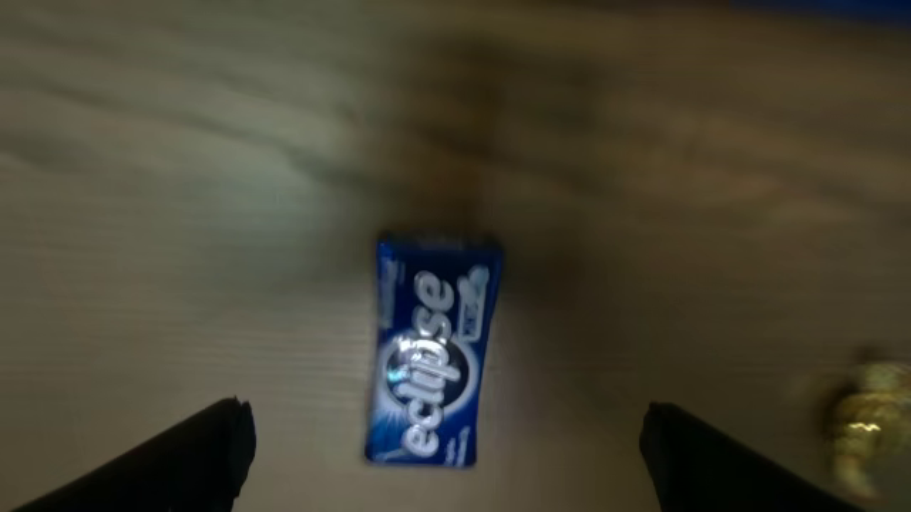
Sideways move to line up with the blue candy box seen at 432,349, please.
7mm left
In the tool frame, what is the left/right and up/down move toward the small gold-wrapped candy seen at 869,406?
157mm right, then 59mm down
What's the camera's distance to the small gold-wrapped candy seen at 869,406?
approximately 177mm
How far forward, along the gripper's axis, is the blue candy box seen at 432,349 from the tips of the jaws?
approximately 37mm
